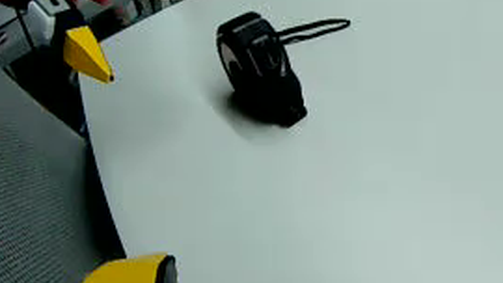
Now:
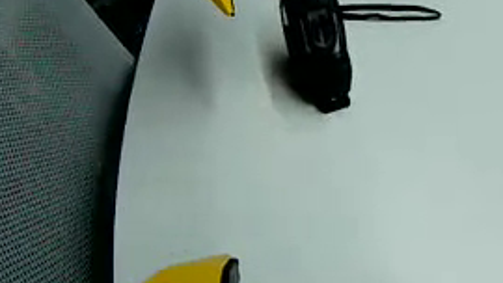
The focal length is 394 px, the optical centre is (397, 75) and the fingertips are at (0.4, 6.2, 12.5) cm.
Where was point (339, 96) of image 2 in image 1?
[298, 108]
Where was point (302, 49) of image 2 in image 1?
[254, 75]
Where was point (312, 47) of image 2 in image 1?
[263, 71]
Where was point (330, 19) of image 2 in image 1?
[273, 43]
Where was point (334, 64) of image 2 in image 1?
[282, 83]
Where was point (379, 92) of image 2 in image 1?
[328, 99]
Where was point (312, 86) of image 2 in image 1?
[267, 108]
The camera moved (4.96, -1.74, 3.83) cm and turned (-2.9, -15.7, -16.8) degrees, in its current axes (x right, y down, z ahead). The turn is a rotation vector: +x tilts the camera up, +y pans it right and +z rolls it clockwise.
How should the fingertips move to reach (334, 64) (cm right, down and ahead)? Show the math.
In image 1: (282, 83)
Lens distortion: small
Without the rotation = (282, 83) rotated by (2.9, 15.7, 16.8) degrees = (397, 46)
Shift in x = 397 − 334 = 63 px
Pixels from centre = 397 − 397 = 0 px
Depth = (focal length × move right − pixels from centre × move ahead) ÷ shift = (394 × 4.96 − 0 × 3.83) ÷ 63 = (1954.24 − 0) ÷ 63 = 1954.24 ÷ 63 = 31.0 cm
Right of the camera = (x − centre x) × depth ÷ focal length = (334 − 397) × 31.0 ÷ 394 = -5.0 cm
Down from the camera = (y − centre y) × depth ÷ focal length = (64 − 75) × 31.0 ÷ 394 = -0.9 cm
Offset = (right, down, depth) − fingertips = (-5.0, -0.9, 31.0) − (0.4, 6.2, 12.5) = (-5.4, -7.1, 18.5) cm
Would the fingertips close on that exact spot? no
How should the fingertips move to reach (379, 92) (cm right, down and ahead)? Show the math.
In image 1: (328, 99)
Lens distortion: small
Without the rotation = (328, 99) rotated by (2.9, 15.7, 16.8) degrees = (434, 74)
Shift in x = 434 − 379 = 55 px
Pixels from centre = 434 − 397 = 37 px
Depth = (focal length × move right − pixels from centre × move ahead) ÷ shift = (394 × 4.96 − 37 × 3.83) ÷ 55 = (1954.24 − 141.71) ÷ 55 = 1812.53 ÷ 55 = 33.0 cm
Right of the camera = (x − centre x) × depth ÷ focal length = (379 − 397) × 33.0 ÷ 394 = -1.5 cm
Down from the camera = (y − centre y) × depth ÷ focal length = (92 − 75) × 33.0 ÷ 394 = 1.4 cm
Offset = (right, down, depth) − fingertips = (-1.5, 1.4, 33.0) − (0.4, 6.2, 12.5) = (-1.9, -4.8, 20.5) cm
Would the fingertips close on that exact spot? no
